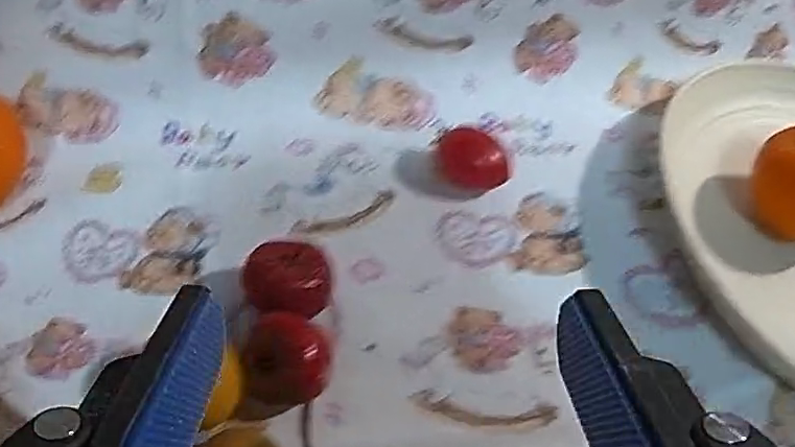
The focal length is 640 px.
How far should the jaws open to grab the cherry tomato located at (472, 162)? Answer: 2.5 centimetres
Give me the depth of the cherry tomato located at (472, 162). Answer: 22.8 centimetres
